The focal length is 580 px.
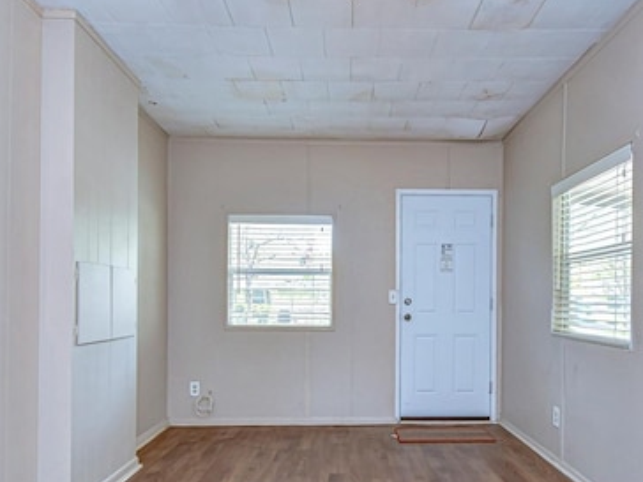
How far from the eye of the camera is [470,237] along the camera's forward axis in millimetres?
5271

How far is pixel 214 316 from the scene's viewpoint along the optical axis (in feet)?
17.2

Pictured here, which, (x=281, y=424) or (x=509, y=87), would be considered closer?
(x=509, y=87)

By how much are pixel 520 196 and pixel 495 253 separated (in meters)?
0.67

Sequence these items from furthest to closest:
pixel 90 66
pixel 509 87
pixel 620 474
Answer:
pixel 509 87 > pixel 90 66 > pixel 620 474

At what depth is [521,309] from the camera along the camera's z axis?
4.61 metres

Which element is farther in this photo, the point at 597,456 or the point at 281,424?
the point at 281,424

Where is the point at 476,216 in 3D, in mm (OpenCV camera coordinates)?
(1430, -220, 5282)

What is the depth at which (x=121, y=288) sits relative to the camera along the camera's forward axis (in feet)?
11.9

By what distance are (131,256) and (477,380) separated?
319 centimetres

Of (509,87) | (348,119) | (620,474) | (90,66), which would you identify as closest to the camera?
(620,474)

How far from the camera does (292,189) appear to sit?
5.34m

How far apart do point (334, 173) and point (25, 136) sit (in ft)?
9.38

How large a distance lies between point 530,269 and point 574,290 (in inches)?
33.4

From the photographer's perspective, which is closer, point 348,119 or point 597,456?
point 597,456

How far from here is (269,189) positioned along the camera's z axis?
534cm

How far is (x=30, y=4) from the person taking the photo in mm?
3032

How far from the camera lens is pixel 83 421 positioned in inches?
122

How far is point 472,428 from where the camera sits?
16.0 feet

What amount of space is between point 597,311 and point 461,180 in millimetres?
2301

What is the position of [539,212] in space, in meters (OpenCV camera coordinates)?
(1.64, -0.21, 4.27)

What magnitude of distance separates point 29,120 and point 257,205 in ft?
8.25

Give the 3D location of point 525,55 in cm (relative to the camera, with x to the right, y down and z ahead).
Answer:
(122, -109, 345)
